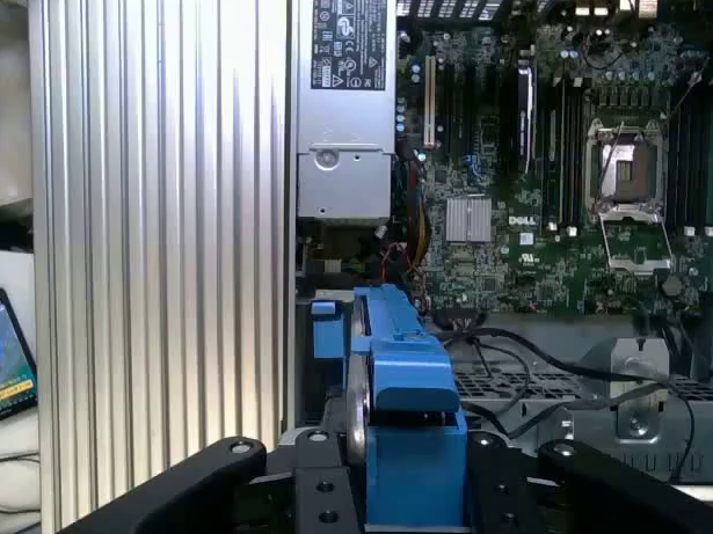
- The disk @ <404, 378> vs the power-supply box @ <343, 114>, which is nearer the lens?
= disk
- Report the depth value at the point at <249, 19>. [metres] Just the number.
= 0.472
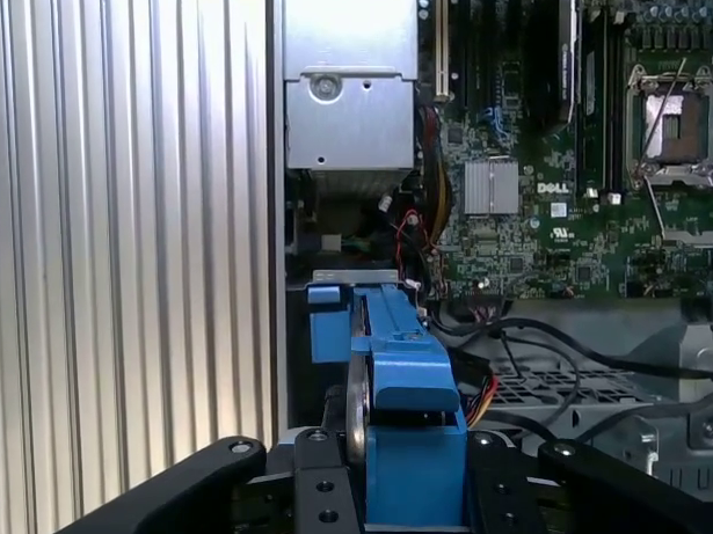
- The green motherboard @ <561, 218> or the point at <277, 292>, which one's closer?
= point at <277, 292>
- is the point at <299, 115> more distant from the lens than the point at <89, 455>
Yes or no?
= no
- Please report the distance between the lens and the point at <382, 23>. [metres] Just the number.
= 0.224
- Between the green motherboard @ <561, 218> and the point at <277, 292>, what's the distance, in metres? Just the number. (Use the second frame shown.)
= 0.269
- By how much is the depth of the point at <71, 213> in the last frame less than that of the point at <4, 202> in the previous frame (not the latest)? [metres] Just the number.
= 0.182
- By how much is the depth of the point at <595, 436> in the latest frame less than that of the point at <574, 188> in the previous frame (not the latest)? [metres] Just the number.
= 0.155
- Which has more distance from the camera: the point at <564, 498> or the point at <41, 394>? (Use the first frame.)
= point at <41, 394>
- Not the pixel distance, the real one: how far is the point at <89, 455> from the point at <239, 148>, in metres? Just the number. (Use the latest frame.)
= 0.291
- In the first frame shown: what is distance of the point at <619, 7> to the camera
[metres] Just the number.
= 0.429
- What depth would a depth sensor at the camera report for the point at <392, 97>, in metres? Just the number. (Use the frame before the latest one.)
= 0.310
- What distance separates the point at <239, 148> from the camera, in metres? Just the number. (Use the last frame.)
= 0.386
